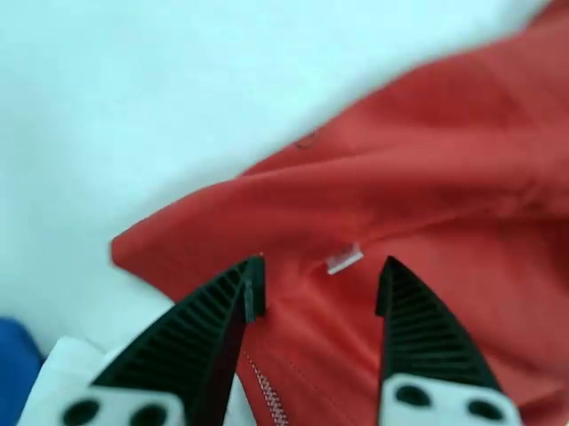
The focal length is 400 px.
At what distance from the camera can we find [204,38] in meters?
0.174

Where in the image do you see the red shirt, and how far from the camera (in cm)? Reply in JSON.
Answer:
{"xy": [428, 178], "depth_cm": 16.1}

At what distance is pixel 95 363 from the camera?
208 millimetres

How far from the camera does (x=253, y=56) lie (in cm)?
17.3

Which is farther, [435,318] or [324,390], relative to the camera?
[324,390]

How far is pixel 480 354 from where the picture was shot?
8.7 centimetres

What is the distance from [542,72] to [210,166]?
0.142 metres

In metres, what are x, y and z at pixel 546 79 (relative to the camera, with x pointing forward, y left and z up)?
(0.156, -0.102, 0.052)

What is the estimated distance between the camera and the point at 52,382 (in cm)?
19.7

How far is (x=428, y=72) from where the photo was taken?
16.2 centimetres

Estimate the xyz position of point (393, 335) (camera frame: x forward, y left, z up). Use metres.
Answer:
(0.093, -0.025, -0.028)

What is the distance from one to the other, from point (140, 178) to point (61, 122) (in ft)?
0.150

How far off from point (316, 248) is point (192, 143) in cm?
7.4

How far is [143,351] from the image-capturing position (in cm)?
8.9

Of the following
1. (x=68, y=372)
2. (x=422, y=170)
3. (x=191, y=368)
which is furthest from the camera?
(x=68, y=372)

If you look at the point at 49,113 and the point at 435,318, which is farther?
the point at 49,113

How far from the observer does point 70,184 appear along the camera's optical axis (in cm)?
19.6

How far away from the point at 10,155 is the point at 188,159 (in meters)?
0.091
